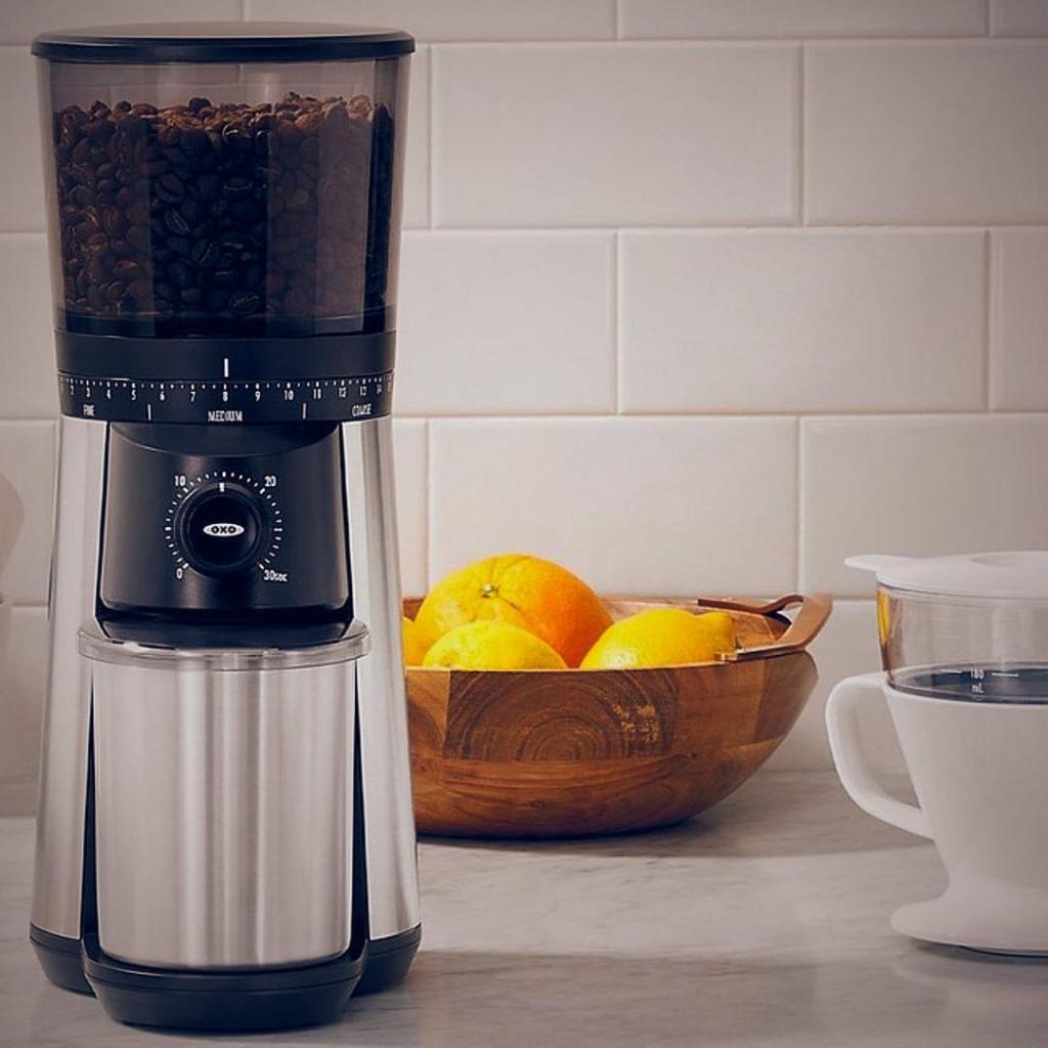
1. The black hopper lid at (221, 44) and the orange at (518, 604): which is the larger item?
Probably the black hopper lid.
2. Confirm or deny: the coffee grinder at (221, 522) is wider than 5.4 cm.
yes
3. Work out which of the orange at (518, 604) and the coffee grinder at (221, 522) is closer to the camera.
Looks like the coffee grinder.
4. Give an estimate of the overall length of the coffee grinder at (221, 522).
I'd say 40 cm.
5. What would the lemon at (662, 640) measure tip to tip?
Roughly 8 cm at its longest.
